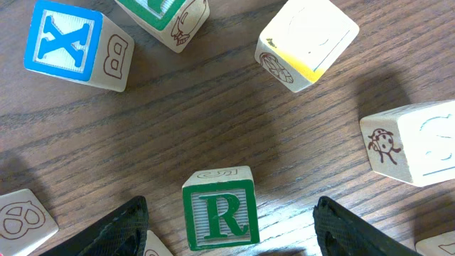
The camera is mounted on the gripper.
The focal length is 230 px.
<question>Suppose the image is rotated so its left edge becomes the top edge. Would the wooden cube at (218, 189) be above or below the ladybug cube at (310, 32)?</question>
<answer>above</answer>
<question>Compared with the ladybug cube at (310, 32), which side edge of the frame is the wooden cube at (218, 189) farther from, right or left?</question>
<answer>right</answer>
